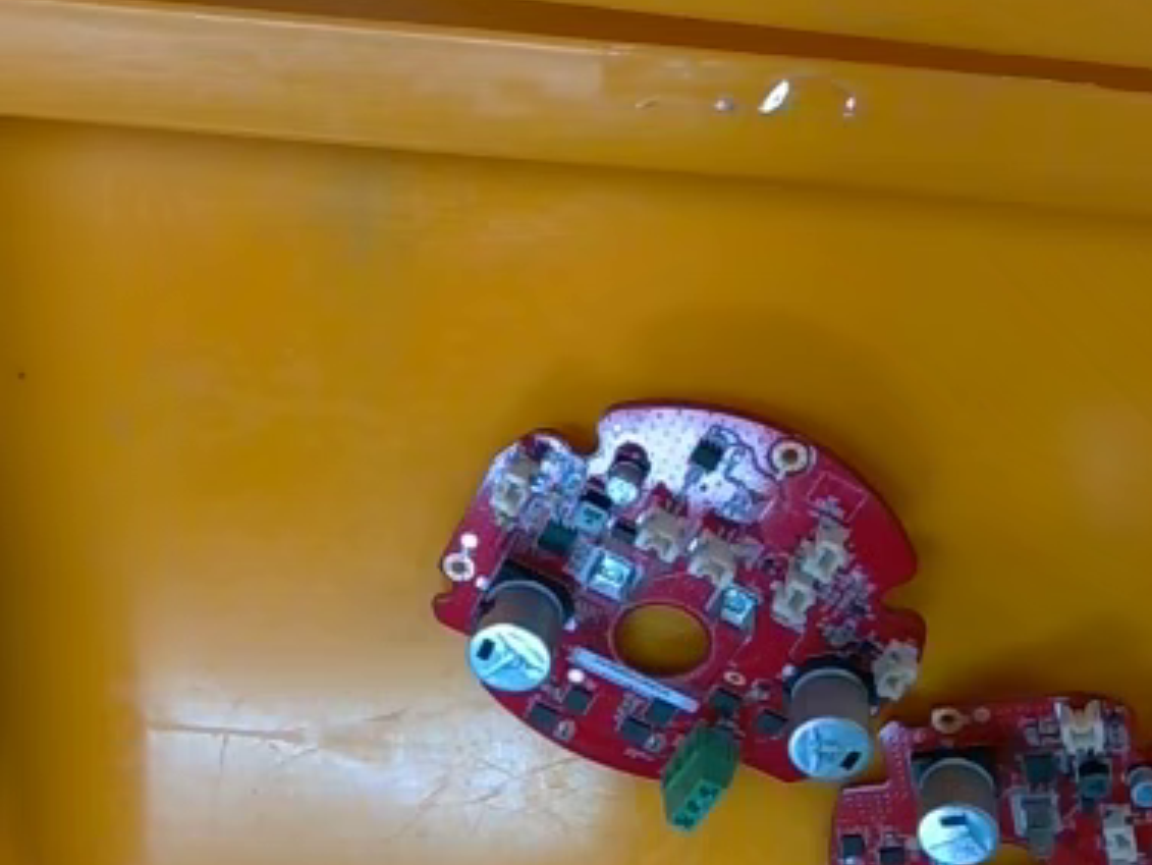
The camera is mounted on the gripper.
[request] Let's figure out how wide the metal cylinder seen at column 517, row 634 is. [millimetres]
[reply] Close to 15mm.
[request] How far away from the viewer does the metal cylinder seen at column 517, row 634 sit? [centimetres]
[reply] About 22.1cm.
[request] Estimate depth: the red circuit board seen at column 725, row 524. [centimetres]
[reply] That's 22.4cm.
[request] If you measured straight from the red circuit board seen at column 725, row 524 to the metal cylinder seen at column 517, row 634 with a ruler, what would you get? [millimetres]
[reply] Estimated: 43mm.
